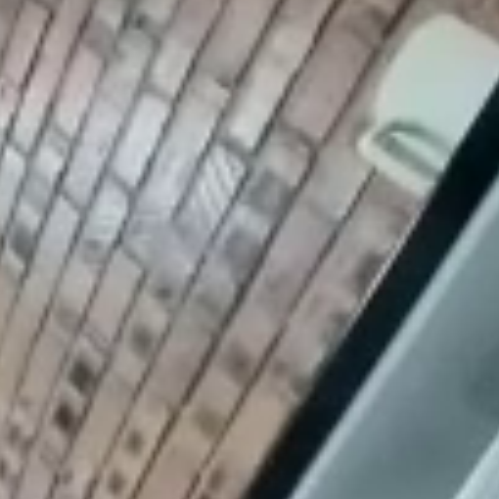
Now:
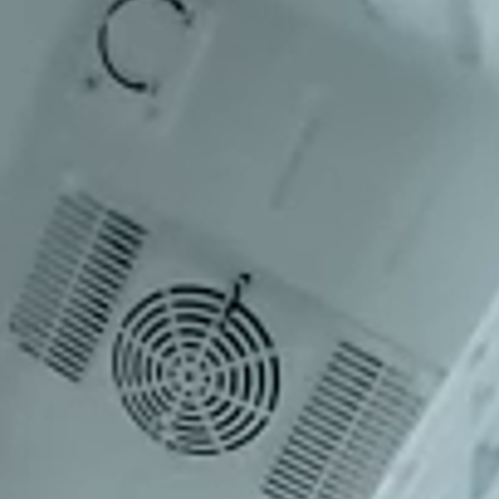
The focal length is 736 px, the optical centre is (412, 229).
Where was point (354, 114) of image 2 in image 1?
out of view
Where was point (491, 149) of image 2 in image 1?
out of view
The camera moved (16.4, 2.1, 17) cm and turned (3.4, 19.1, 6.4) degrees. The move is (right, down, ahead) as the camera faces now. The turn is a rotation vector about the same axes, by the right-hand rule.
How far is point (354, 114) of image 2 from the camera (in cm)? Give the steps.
Same point in image 1: out of view, so can't triangulate
Depth by eye ≈ 31.3 cm
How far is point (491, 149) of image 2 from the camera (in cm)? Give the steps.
Same point in image 1: out of view, so can't triangulate
Depth by eye ≈ 31.1 cm
